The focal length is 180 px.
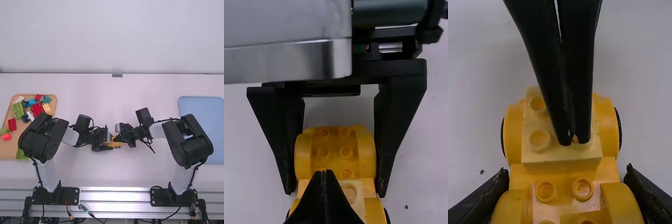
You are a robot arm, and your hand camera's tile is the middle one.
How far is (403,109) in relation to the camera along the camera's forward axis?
10.2cm

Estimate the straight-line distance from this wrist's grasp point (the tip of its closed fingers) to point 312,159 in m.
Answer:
0.03

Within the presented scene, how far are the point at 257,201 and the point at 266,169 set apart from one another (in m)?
0.03

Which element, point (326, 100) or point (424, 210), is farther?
point (326, 100)

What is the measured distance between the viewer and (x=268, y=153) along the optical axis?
15.6cm

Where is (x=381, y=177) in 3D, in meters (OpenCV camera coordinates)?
(0.029, 0.042, 0.119)

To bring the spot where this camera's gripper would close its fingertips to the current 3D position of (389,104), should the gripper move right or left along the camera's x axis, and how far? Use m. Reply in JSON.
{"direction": "right", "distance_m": 0.035}

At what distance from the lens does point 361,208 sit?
0.334 feet

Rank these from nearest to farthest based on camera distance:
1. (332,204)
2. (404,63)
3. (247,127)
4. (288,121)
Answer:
1. (332,204)
2. (404,63)
3. (288,121)
4. (247,127)

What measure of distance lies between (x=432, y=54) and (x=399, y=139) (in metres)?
0.16

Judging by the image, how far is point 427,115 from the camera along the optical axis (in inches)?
6.83

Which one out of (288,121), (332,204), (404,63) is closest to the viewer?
(332,204)

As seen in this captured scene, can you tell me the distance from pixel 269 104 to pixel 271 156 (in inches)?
2.63

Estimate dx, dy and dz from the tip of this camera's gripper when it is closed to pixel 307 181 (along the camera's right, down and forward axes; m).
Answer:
(-0.013, 0.011, 0.027)

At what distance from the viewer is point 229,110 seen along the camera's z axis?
18.5 centimetres

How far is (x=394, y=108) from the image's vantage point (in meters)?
0.10

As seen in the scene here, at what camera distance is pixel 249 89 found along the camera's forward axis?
0.338 ft

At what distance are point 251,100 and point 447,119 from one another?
16.4 cm

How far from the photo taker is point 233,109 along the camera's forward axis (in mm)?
186

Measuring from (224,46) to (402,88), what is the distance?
0.08 m

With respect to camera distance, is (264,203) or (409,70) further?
(264,203)

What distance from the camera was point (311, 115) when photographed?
178 millimetres

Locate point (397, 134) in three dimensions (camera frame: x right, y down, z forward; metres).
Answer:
(0.035, 0.013, 0.107)

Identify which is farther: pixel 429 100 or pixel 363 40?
pixel 429 100

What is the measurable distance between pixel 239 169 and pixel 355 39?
0.14 metres

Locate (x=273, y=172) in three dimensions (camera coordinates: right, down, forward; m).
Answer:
(-0.051, 0.050, 0.146)

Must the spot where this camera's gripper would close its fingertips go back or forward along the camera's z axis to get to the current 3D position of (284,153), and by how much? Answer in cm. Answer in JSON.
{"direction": "forward", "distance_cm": 2.3}
